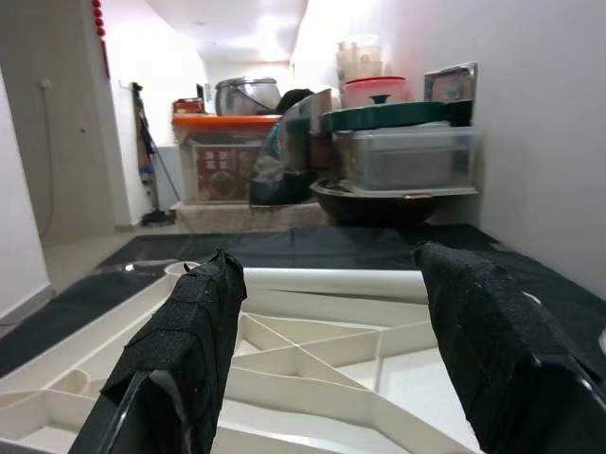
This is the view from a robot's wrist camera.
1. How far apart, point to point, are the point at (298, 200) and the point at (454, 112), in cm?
From the point at (298, 200) to the point at (454, 112) it is 50.7cm.
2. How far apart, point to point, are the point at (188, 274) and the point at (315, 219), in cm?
From the point at (188, 274) to the point at (315, 219) it is 105.3cm.
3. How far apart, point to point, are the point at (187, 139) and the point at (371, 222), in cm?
From the point at (187, 139) to the point at (371, 222) it is 60.7cm.
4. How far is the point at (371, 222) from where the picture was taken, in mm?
The point at (371, 222) is at a depth of 878mm.
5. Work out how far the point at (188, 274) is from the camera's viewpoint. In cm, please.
The estimated depth of the point at (188, 274) from the camera is 8.9cm.
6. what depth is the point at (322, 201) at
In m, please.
The point at (322, 201) lies at roughly 0.925m from the camera.
